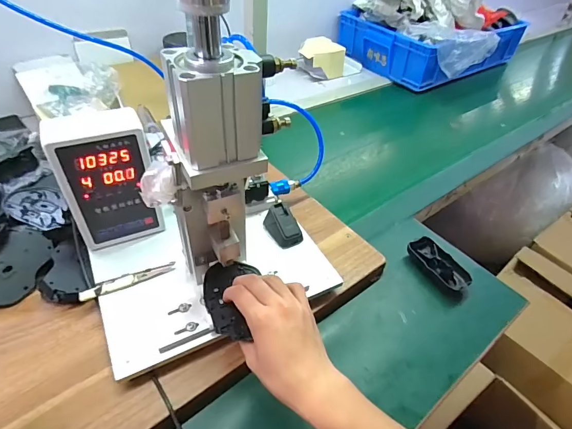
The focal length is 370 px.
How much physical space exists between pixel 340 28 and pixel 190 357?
1179 millimetres

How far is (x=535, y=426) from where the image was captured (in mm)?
818

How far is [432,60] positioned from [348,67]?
0.269 metres

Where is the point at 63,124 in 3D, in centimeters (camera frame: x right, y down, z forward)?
(-26.9, -11.0, 47.2)

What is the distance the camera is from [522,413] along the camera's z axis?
0.834 metres

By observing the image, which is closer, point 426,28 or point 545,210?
point 426,28

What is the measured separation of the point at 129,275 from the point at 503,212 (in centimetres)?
124.9

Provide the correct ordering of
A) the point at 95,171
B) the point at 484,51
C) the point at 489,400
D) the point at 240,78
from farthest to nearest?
the point at 484,51 > the point at 489,400 > the point at 95,171 > the point at 240,78

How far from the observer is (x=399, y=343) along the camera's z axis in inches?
20.59

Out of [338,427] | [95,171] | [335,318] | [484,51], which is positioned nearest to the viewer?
[338,427]

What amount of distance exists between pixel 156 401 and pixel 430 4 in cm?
123.4

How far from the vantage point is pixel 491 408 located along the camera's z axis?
885 millimetres

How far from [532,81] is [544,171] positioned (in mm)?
1046

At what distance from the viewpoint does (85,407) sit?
41.9 cm

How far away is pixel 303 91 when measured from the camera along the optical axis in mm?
1115

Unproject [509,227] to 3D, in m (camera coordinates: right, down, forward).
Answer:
(0.804, 0.045, 1.289)

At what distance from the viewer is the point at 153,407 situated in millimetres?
421

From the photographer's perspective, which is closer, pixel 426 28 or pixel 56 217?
pixel 56 217

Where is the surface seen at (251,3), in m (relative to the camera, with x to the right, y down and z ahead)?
(-0.068, -0.431, 0.768)

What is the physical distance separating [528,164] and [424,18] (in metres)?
0.609

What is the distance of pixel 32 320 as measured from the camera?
0.502m

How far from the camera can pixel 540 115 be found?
3.435ft

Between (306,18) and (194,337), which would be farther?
(306,18)
